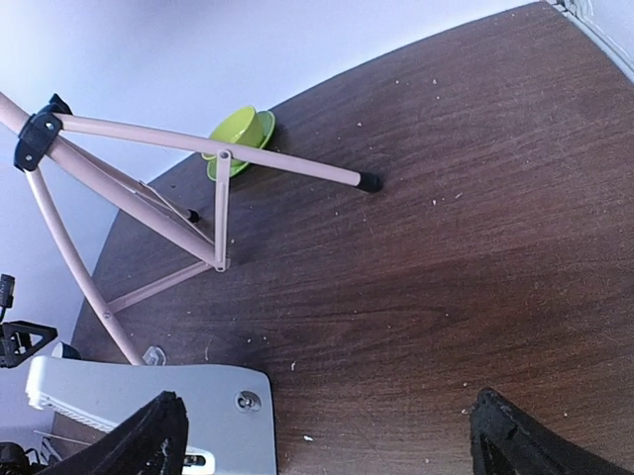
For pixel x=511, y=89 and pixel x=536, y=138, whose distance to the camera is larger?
Pixel x=511, y=89
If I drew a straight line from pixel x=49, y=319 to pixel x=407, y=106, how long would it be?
Roughly 0.909 m
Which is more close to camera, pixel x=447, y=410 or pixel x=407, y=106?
Pixel x=447, y=410
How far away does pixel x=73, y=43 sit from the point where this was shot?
Roughly 0.481 m
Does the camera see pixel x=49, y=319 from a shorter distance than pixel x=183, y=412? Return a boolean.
False
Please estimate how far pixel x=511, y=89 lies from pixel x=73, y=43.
Roughly 0.779 m
